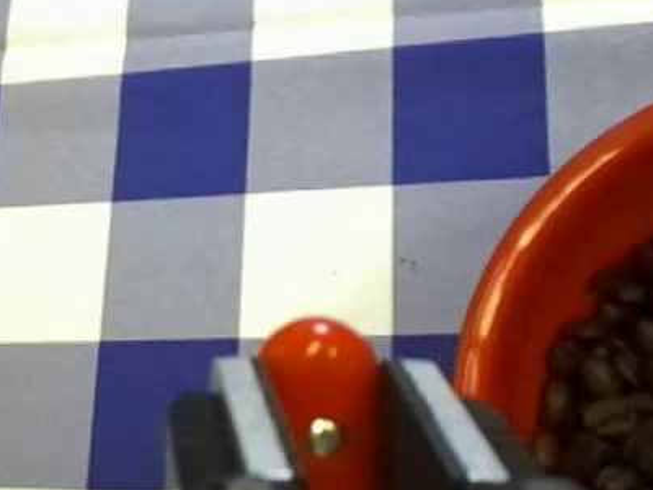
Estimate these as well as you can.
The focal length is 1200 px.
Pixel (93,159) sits 36.6 centimeters from the camera.
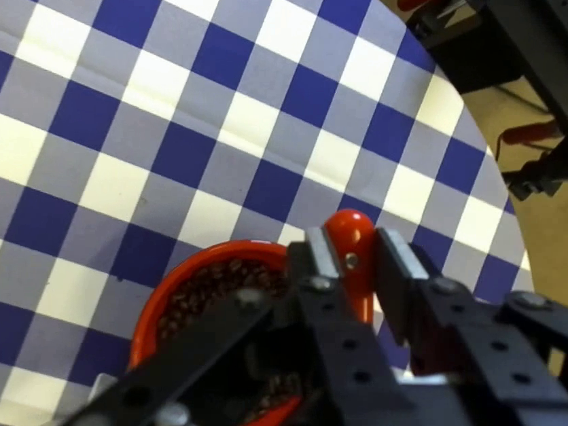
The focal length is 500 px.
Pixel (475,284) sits 48.8 centimeters from the camera.
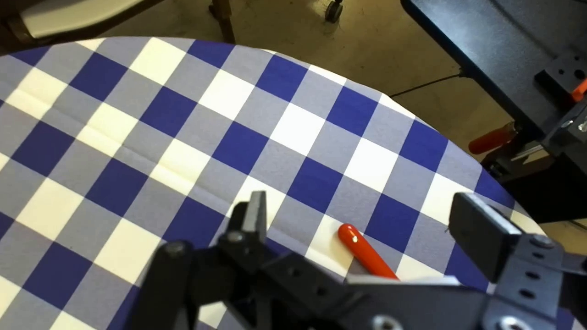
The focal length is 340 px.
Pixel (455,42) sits 34.2 centimeters from the camera.
